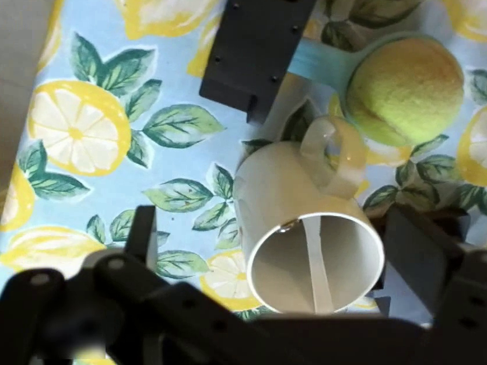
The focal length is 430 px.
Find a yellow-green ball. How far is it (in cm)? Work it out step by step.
Location: (404, 92)
Endpoints: (404, 39), (404, 145)
Size in pixels = 145 − 39 = 106 px
Physical size ≈ 6.3 cm
Depth = focal length × physical size ÷ size in pixels = 430 × 6.3 ÷ 106 = 25.6 cm
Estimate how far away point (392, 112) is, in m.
0.248
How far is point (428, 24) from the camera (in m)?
0.290
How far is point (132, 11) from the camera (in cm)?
28.5
